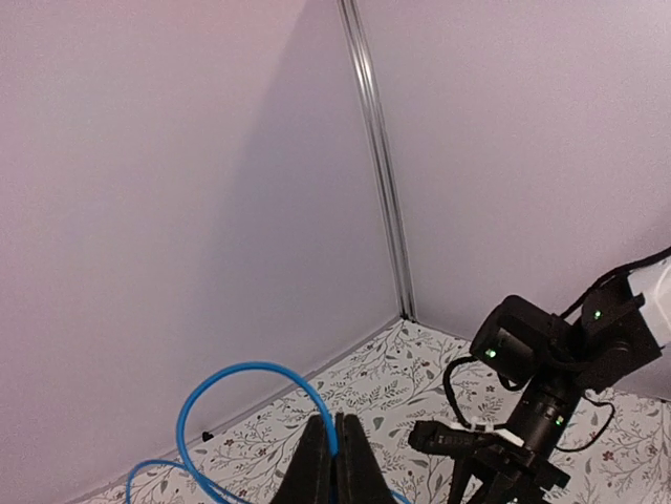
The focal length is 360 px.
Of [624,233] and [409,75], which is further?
[409,75]

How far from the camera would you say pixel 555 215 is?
52.6cm

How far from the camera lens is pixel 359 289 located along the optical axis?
2.652ft

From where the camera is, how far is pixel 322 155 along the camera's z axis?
0.705 m

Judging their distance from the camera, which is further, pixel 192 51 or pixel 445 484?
pixel 192 51

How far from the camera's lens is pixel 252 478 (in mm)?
485

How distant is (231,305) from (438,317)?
0.497 metres

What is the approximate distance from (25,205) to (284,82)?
503mm

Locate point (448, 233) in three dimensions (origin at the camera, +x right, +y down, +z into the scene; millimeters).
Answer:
(247, -29, 734)

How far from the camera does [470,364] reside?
638 mm

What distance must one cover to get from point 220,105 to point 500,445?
617 mm

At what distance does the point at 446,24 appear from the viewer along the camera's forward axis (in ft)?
1.796

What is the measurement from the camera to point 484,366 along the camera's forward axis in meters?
0.619

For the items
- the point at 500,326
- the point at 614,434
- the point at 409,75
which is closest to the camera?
the point at 500,326

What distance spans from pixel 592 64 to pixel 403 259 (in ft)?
1.969

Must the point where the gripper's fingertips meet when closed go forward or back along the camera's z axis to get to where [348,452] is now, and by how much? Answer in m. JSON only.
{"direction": "back", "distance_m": 0.023}

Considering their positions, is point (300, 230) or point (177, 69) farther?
point (300, 230)

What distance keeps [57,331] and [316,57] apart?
2.278 ft

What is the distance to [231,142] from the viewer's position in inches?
23.08

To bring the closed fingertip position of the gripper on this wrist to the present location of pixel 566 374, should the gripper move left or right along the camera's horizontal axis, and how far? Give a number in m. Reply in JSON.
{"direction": "right", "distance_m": 0.212}

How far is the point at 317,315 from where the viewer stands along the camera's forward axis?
29.31 inches

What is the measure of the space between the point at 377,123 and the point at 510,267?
16.39 inches

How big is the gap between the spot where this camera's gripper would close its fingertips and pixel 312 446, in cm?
2.2

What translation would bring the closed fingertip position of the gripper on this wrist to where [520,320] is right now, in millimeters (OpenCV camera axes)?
(162, 12, 182)

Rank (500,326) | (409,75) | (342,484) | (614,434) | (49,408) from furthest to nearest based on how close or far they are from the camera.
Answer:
(409,75)
(49,408)
(614,434)
(500,326)
(342,484)

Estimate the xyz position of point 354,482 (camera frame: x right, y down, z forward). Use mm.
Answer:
(4, 47, 60)

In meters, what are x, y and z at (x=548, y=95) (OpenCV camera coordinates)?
(0.342, -0.240, 0.460)
